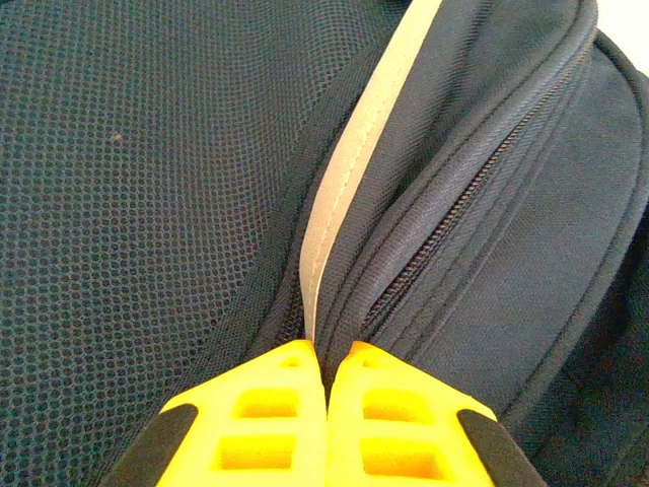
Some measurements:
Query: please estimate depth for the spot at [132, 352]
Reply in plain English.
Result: The spot at [132, 352] sits 125 mm from the camera.
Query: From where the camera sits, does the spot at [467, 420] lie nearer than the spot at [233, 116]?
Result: yes
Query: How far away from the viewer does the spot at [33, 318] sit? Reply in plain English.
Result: The distance between the lens and the spot at [33, 318] is 118 mm.
